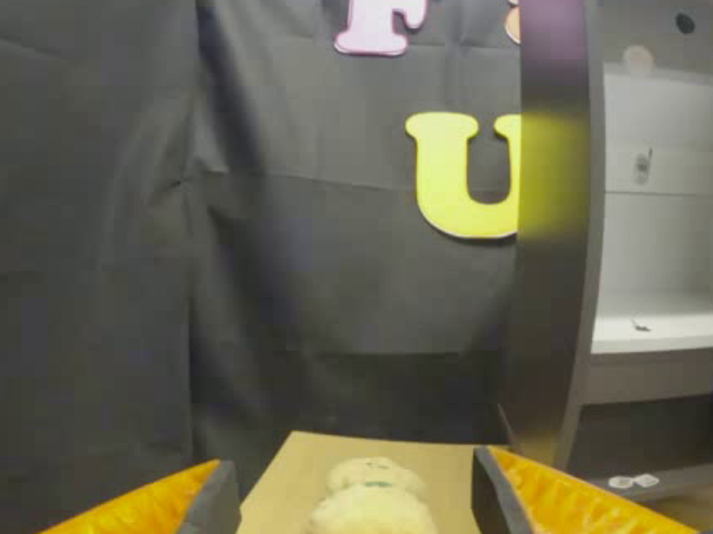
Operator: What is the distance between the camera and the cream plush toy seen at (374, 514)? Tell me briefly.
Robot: About 59.8 centimeters.
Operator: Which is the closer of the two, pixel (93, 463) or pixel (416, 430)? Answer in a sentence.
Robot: Pixel (93, 463) is nearer.
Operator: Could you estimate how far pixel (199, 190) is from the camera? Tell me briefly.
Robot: Close to 117.4 centimeters.
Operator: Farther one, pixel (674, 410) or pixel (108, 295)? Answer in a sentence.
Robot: That would be pixel (108, 295).
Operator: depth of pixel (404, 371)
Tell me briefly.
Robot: Close to 121.6 centimeters.
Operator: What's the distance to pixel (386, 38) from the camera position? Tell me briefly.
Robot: Somewhere near 125.3 centimeters.
